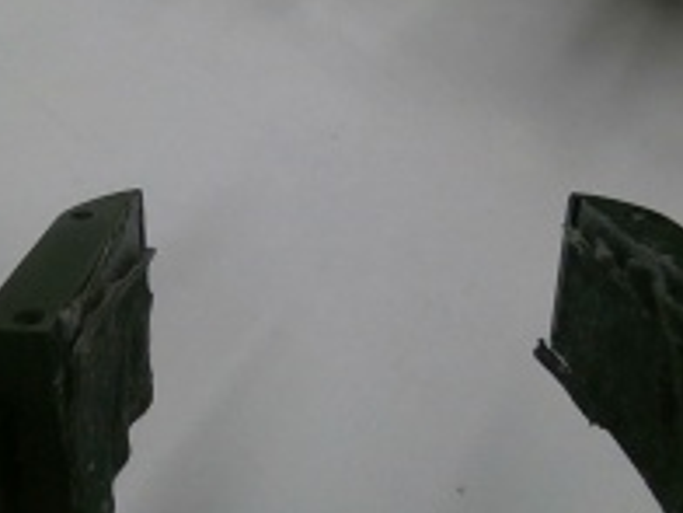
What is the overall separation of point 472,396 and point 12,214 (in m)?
0.12

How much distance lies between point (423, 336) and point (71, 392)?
0.436ft

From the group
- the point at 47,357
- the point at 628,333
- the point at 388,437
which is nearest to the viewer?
the point at 47,357

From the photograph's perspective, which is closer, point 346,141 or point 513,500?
point 513,500

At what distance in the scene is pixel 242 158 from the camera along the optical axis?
0.21 meters

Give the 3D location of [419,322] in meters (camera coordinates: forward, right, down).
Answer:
(0.198, 0.020, 0.017)

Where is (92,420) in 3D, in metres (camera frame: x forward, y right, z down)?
(0.079, -0.027, 0.017)

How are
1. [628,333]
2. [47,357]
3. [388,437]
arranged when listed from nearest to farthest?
1. [47,357]
2. [628,333]
3. [388,437]

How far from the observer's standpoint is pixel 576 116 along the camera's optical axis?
0.26 meters

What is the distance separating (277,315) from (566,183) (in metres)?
0.11

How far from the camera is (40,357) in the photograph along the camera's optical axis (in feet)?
0.23

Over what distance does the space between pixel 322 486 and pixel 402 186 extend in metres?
0.09

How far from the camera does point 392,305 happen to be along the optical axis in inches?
7.82

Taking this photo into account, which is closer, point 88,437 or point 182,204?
point 88,437

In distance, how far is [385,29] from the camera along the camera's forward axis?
254 millimetres

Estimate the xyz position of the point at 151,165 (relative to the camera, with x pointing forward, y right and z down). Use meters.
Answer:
(0.196, -0.050, -0.024)

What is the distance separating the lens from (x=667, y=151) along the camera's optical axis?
26.8 centimetres

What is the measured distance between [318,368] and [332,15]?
4.94 inches

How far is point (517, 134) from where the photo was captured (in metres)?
0.25

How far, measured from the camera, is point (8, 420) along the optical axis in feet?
0.23

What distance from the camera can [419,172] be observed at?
0.740ft

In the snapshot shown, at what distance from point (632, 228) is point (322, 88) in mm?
149

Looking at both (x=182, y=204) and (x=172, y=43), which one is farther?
(x=172, y=43)
